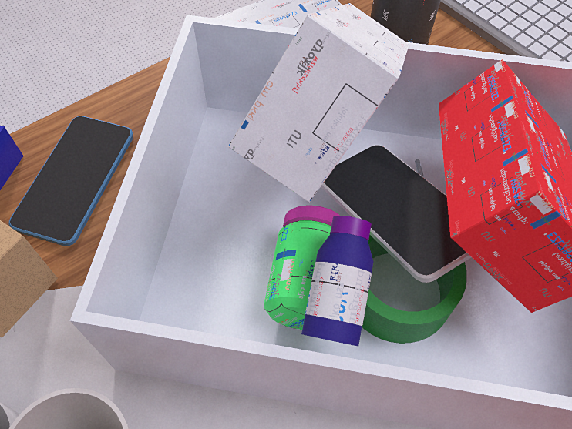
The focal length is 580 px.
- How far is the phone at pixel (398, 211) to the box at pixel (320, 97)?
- 17.2 centimetres.
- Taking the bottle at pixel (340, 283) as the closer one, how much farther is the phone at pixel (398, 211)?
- 7.1 centimetres.
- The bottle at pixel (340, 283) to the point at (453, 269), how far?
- 11.8 centimetres.
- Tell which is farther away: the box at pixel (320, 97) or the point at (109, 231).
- The point at (109, 231).
